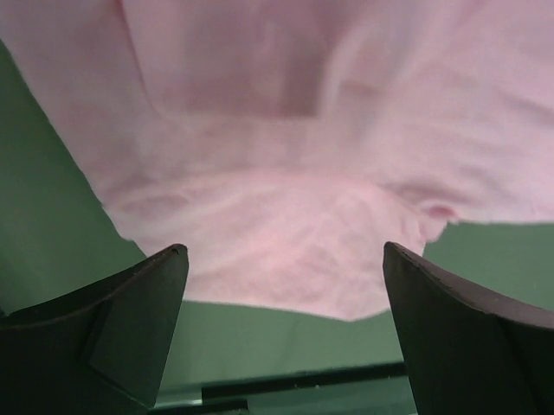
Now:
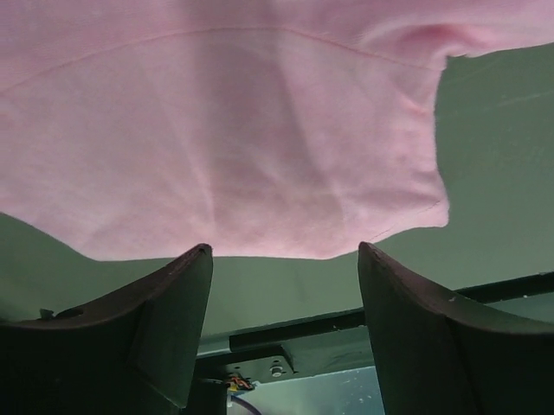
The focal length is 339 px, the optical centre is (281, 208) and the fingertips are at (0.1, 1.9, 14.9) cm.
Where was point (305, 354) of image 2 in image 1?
[260, 412]
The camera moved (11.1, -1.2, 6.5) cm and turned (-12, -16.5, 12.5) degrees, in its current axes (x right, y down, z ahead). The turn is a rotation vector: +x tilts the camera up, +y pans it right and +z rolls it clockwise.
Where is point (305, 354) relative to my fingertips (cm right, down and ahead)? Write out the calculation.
Match in image 1: (260, 412)
Lens distortion: small
Without the rotation = (260, 412) rotated by (12, 16.5, -12.5) degrees = (391, 320)
Parallax in x = 391 - 305 = 86 px
Pixels from centre = 391 - 281 = 110 px
Depth = (focal length · move right - pixels from centre · move ahead) / parallax = (339 · 11.1 - 110 · 6.5) / 86 = (3762.9 - 715) / 86 = 3047.9 / 86 = 35.4 cm
Right of the camera ≈ 2.5 cm
Down from the camera ≈ 15.4 cm
From the fingertips = (right, down, depth) - fingertips = (2.5, 15.4, 35.4) - (0.1, 1.9, 14.9) = (2.4, 13.5, 20.5) cm
Would closing now pinch that exact spot? no
